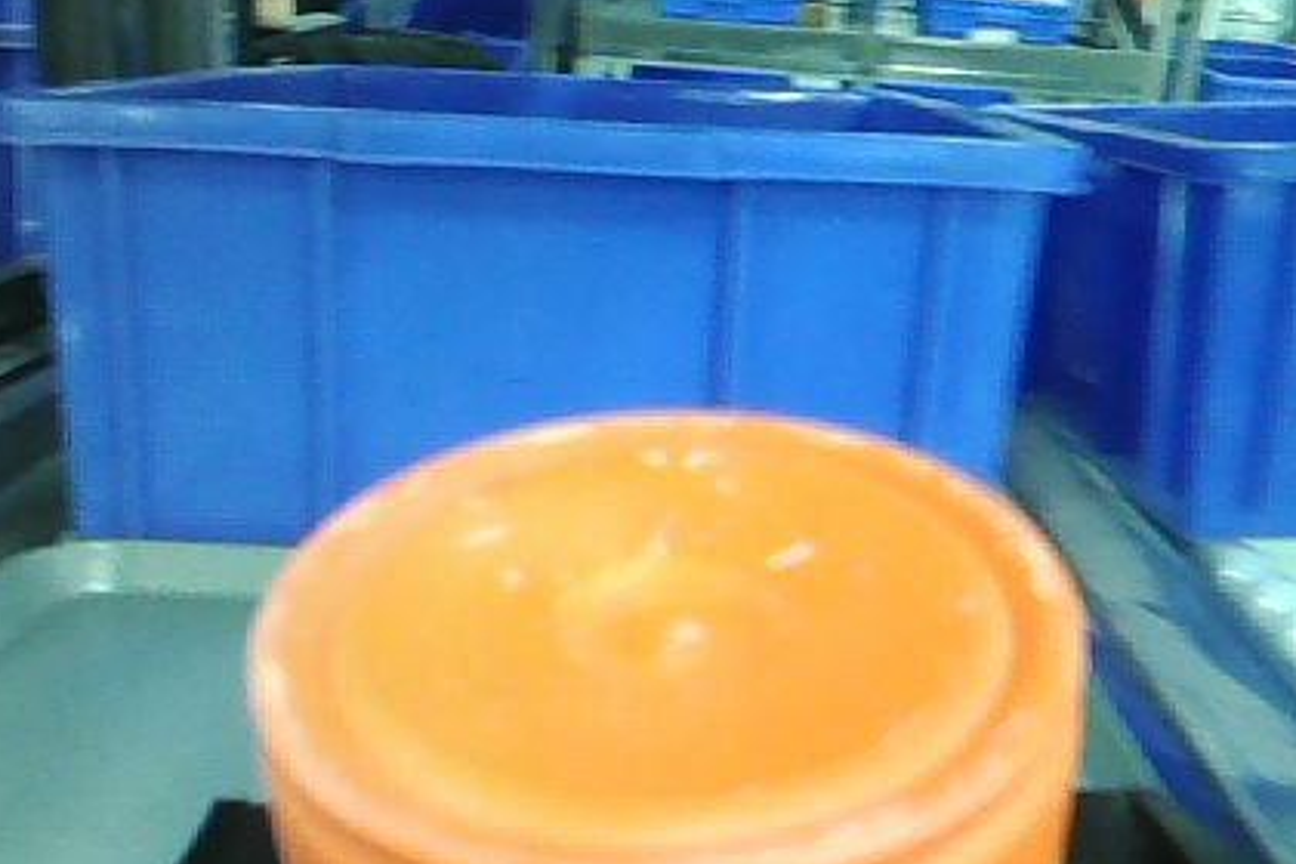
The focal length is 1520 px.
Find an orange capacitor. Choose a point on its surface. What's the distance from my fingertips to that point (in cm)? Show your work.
Where the fingertips would meet: at (668, 859), depth ≈ 12.0 cm
Orange capacitor: at (671, 714), depth ≈ 7.7 cm
Forward = object depth - fingertip depth = 7.7 - 12.0 = -4.3 cm
Right of the fingertips ≈ 0.0 cm
Down from the fingertips ≈ -1.8 cm
Total distance = √(forward² + right² + down²) = √((-4.3)² + 0.0² + (-1.8)²) = 4.7 cm
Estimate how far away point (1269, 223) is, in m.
0.61
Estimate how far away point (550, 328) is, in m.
0.52
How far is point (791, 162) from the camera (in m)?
0.48
